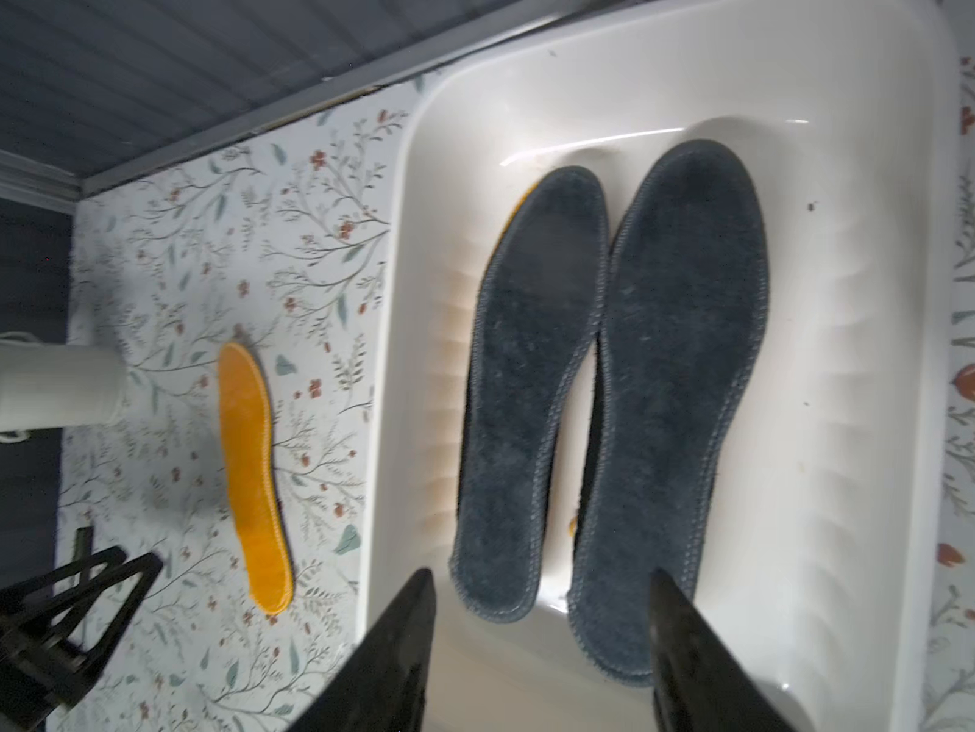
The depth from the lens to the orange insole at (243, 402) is 39.2 cm.
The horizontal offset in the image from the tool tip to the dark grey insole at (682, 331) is 6.7 cm to the right.
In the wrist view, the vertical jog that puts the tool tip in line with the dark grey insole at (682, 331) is 0.9 cm up.
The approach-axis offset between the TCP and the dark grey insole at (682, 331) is 12.6 cm.
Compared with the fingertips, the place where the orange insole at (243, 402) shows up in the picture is higher.
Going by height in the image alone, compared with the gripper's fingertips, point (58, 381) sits higher.
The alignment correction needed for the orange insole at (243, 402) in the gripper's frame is 29.0 cm to the left and 12.2 cm down.
